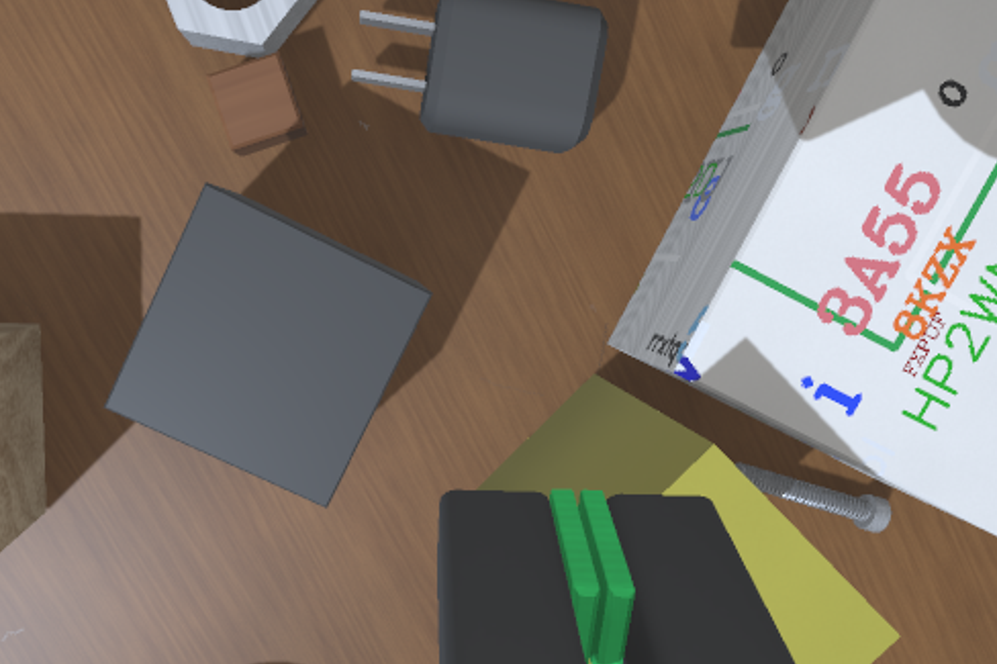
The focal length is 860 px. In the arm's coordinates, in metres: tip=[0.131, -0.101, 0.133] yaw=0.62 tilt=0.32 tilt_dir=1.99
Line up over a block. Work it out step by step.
Block: pixel (268, 344)
Spot straight below the gripper: (438, 346)
Gap right in the picture: about -0.038 m
Gap up in the picture: about 0.006 m
Picture right, in the arm's axes = (cos(yaw), sin(yaw)) = (cos(0.62), sin(0.62)) = (0.814, 0.581)
Picture up, in the arm's axes = (-sin(yaw), cos(yaw)) = (-0.581, 0.814)
Move = gap right * picture right + gap up * picture up = -0.038 * (0.814, 0.581) + 0.006 * (-0.581, 0.814) = (-0.034, -0.017) m
Target = tip + move = (0.131, -0.101) + (-0.034, -0.017) = (0.097, -0.118) m
Distance to move = sqrt((-0.034)^2 + (-0.017)^2) = 0.038 m
Lined up to begin with (within 0.02 m)? 0.038 >= 0.02, so no
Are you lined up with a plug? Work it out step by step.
Plug: pixel (505, 68)
Spot straight below the gripper: (438, 346)
Gap right in the picture: about 0.011 m
Gap up in the picture: about 0.063 m
Picture right, in the arm's axes = (cos(yaw), sin(yaw)) = (cos(0.62), sin(0.62)) = (0.814, 0.581)
Picture up, in the arm's axes = (-sin(yaw), cos(yaw)) = (-0.581, 0.814)
Move = gap right * picture right + gap up * picture up = 0.011 * (0.814, 0.581) + 0.063 * (-0.581, 0.814) = (-0.028, 0.058) m
Target = tip + move = (0.131, -0.101) + (-0.028, 0.058) = (0.103, -0.043) m
Distance to move = sqrt((-0.028)^2 + 0.058^2) = 0.064 m
Lined up (within 0.02 m)? 0.064 >= 0.02, so no
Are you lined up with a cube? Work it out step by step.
Cube: pixel (256, 105)
Spot straight below the gripper: (438, 346)
Gap right in the picture: about -0.043 m
Gap up in the picture: about 0.057 m
Picture right, in the arm's axes = (cos(yaw), sin(yaw)) = (cos(0.62), sin(0.62)) = (0.814, 0.581)
Picture up, in the arm's axes = (-sin(yaw), cos(yaw)) = (-0.581, 0.814)
Move = gap right * picture right + gap up * picture up = -0.043 * (0.814, 0.581) + 0.057 * (-0.581, 0.814) = (-0.068, 0.021) m
Target = tip + move = (0.131, -0.101) + (-0.068, 0.021) = (0.063, -0.080) m
Distance to move = sqrt((-0.068)^2 + 0.021^2) = 0.071 m
Lined up (within 0.02 m)? 0.071 >= 0.02, so no
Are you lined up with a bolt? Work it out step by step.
Bolt: pixel (822, 497)
Spot straight below the gripper: (438, 346)
Gap right in the picture: about 0.101 m
Gap up in the picture: about -0.038 m
Picture right, in the arm's axes = (cos(yaw), sin(yaw)) = (cos(0.62), sin(0.62)) = (0.814, 0.581)
Picture up, in the arm's axes = (-sin(yaw), cos(yaw)) = (-0.581, 0.814)
Move = gap right * picture right + gap up * picture up = 0.101 * (0.814, 0.581) + (-0.038) * (-0.581, 0.814) = (0.104, 0.028) m
Target = tip + move = (0.131, -0.101) + (0.104, 0.028) = (0.235, -0.073) m
Distance to move = sqrt(0.104^2 + 0.028^2) = 0.108 m
Lined up (within 0.02 m)? 0.108 >= 0.02, so no
